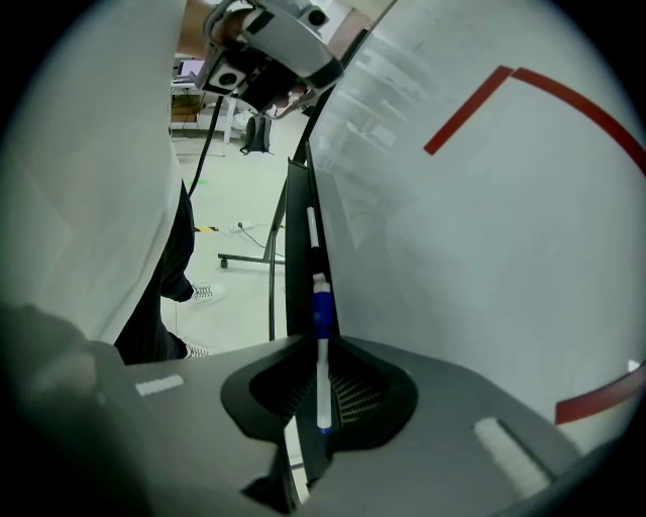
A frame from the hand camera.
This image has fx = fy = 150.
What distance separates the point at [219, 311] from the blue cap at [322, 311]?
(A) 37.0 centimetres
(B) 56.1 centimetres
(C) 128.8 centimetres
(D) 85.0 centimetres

(D) 85.0 centimetres

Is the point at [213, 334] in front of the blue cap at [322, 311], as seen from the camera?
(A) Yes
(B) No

(B) No

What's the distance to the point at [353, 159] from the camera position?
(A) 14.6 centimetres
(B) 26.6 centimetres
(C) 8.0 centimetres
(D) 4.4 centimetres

(A) 14.6 centimetres

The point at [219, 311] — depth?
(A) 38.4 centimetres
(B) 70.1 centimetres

(B) 70.1 centimetres

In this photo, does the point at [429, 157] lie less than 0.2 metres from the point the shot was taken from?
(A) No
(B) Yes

(B) Yes

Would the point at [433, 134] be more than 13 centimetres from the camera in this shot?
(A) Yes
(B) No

(B) No

